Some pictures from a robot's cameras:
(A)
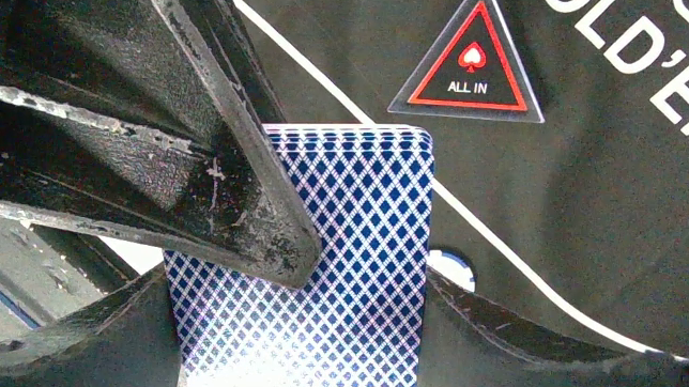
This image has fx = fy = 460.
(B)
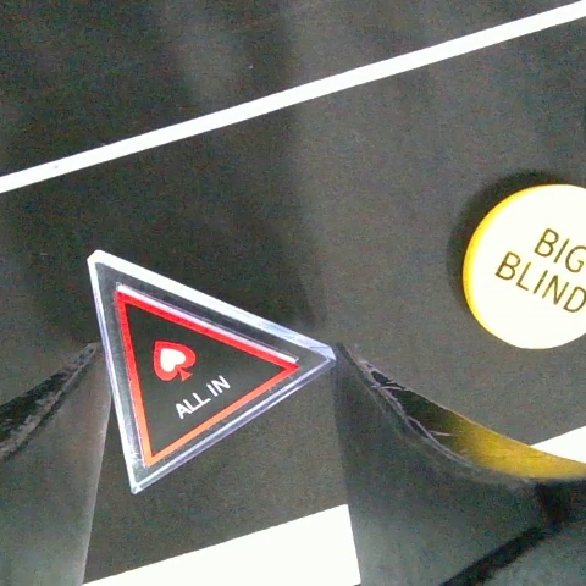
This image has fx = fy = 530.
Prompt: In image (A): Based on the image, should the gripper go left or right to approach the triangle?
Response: Right.

